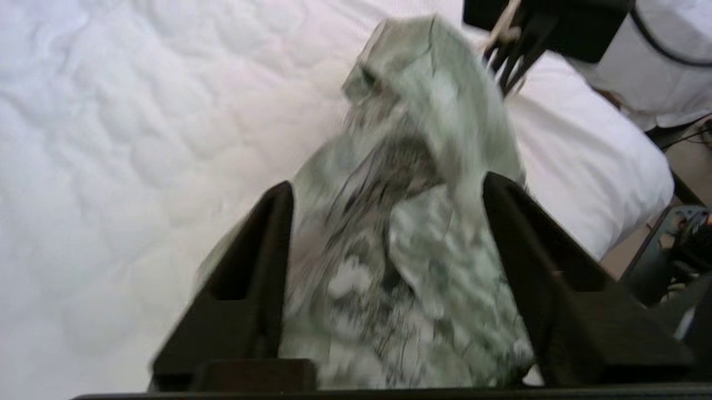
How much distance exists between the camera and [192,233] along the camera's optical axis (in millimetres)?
411

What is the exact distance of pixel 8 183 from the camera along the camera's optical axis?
40.5 cm

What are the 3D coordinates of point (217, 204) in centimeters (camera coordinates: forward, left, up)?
(43.0, 16.7, 0.0)

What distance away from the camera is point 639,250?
0.490 metres

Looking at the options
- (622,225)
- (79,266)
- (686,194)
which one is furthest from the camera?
(686,194)

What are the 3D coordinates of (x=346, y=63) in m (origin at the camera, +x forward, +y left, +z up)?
(0.519, 0.016, 0.204)

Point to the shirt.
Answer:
(389, 266)

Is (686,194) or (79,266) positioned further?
(686,194)

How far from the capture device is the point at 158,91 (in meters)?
0.468

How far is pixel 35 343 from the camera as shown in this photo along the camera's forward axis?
34.8 cm

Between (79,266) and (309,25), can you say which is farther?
(309,25)

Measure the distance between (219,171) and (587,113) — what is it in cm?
55.3

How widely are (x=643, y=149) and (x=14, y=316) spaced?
2.743 feet

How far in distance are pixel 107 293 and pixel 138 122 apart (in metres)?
0.212

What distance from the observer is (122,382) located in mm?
333

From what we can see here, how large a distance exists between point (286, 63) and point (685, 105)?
1.034 meters

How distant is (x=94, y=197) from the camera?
0.415 metres

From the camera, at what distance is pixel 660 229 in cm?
49.9
